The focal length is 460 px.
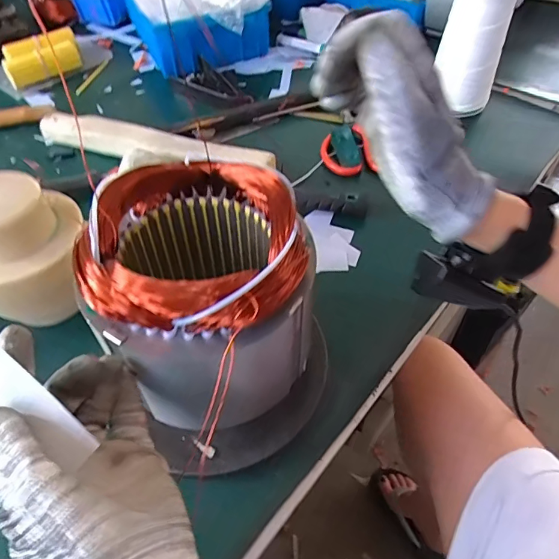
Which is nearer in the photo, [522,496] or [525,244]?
[525,244]

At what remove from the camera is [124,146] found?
1.939 ft

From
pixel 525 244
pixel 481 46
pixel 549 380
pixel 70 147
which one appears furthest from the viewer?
pixel 549 380

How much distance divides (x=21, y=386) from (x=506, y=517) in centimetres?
48.1

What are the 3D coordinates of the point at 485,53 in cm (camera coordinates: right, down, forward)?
(25.2, -27.6, 56.5)

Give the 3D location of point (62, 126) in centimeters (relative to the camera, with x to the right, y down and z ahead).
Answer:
(-28.7, -20.3, 61.5)

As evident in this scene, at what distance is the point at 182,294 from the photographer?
25.7 centimetres

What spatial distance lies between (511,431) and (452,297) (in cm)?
31.2

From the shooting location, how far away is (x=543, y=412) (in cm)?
114.6

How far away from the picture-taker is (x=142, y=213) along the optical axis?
13.16 inches

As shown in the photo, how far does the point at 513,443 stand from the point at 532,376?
2.131 ft

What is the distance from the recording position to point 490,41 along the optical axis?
0.548 metres

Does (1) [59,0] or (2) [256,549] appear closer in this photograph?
(2) [256,549]

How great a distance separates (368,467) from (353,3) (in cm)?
92.7

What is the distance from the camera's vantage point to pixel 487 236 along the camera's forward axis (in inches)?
12.19

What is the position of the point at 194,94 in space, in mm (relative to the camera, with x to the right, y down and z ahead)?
(-125, -272, 682)

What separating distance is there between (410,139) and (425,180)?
2.7 cm

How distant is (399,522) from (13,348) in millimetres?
962

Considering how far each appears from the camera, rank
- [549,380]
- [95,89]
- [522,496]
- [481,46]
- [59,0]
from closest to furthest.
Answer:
[522,496], [481,46], [95,89], [59,0], [549,380]

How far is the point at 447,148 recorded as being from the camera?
276mm

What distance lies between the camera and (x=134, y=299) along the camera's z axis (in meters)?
0.251

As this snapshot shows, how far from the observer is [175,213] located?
34.3 centimetres

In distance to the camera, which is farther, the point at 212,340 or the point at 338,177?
the point at 338,177
